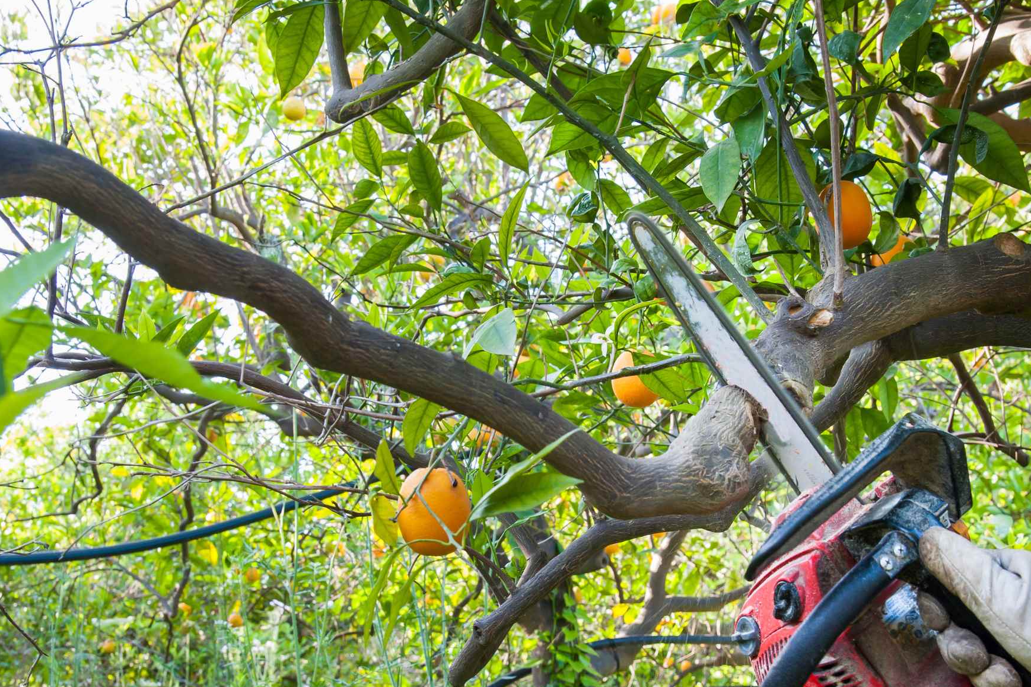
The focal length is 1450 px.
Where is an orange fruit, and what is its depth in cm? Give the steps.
Pixel: (433, 511)
Edges: (432, 553), (436, 467)
Size in the image = √((436 - 432)² + (553 - 467)²) = 86 px
True size ≈ 7.1 cm
Depth = focal length × true size / size in the image = 1450 × 7.1 / 86 = 119.7 cm
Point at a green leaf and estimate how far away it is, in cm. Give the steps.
Pixel: (158, 365)
Edges: (65, 327), (255, 405)
Size in the image = √((255 - 65)² + (405 - 327)²) = 205 px
True size ≈ 8.8 cm
Depth = focal length × true size / size in the image = 1450 × 8.8 / 205 = 62.2 cm
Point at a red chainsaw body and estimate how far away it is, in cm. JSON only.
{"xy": [861, 686], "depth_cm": 99.3}
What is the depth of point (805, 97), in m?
1.260
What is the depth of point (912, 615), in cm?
96.2
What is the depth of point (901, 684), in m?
0.993
